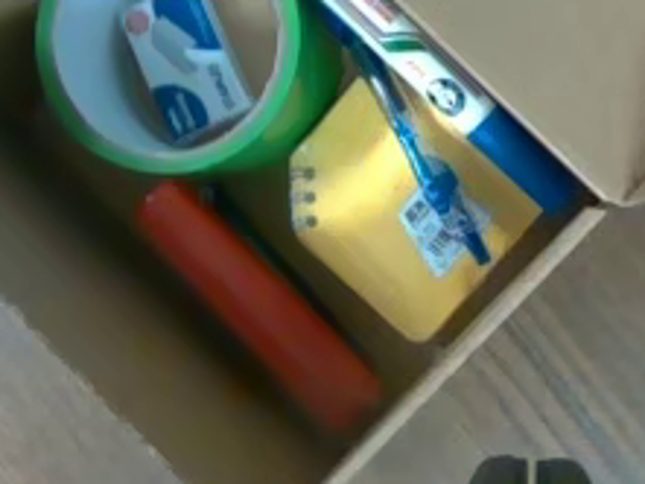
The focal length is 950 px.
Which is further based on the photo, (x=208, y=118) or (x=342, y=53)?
(x=208, y=118)

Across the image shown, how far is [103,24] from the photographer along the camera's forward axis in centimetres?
35.6

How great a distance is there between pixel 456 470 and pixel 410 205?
101 mm

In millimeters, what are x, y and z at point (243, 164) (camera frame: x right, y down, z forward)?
(-25, -26, 329)

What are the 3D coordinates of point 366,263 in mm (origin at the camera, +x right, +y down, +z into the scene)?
(17, 7, 342)

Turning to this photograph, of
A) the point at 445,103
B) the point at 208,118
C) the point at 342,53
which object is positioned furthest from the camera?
the point at 208,118

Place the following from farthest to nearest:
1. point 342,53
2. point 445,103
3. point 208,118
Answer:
point 208,118
point 342,53
point 445,103

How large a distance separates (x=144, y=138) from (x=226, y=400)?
3.69 inches

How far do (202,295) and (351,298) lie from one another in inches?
2.05

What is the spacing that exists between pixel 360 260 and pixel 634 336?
10.2cm

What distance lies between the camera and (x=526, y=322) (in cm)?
34.3

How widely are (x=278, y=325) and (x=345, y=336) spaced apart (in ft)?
0.104

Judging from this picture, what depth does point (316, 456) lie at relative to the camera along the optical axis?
0.337 metres

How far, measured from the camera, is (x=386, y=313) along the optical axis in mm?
344

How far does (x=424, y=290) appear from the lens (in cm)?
33.7

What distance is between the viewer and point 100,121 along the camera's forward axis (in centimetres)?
33.8

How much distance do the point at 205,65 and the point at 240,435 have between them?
0.131 meters

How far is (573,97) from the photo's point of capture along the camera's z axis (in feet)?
0.781

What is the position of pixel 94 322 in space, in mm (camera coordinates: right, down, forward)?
(-66, 23, 313)

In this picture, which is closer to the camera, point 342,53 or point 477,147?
point 477,147

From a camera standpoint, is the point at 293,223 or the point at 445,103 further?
the point at 293,223

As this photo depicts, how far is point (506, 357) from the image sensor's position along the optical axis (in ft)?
1.134

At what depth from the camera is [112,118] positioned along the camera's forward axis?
0.344 metres
